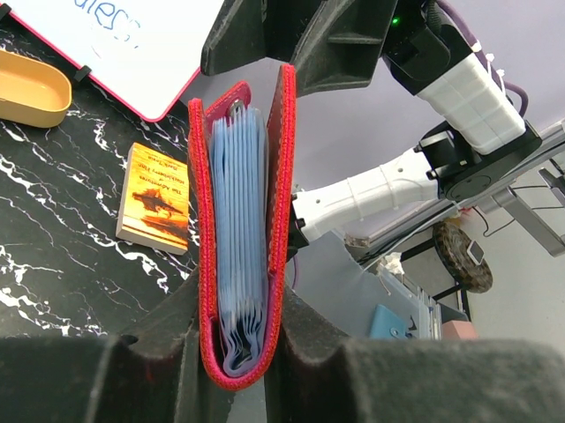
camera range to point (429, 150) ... 53.7 cm
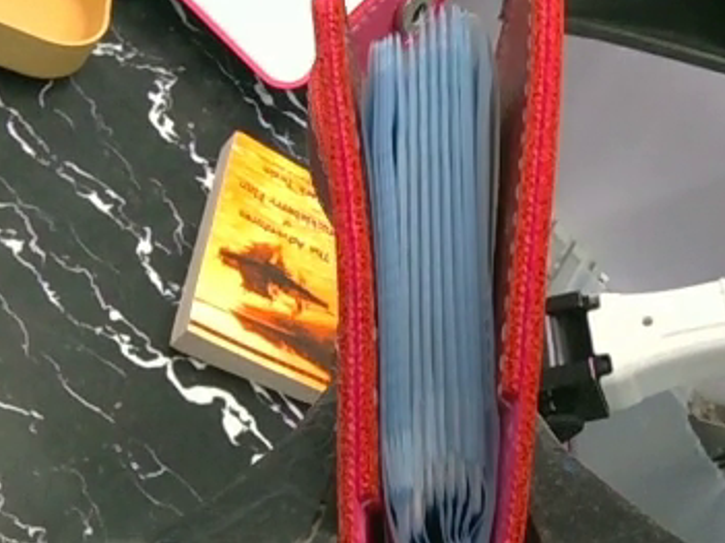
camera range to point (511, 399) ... 9.2 cm
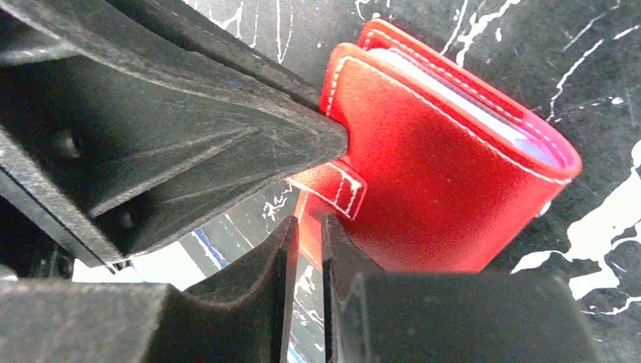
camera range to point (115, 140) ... 9.3 cm
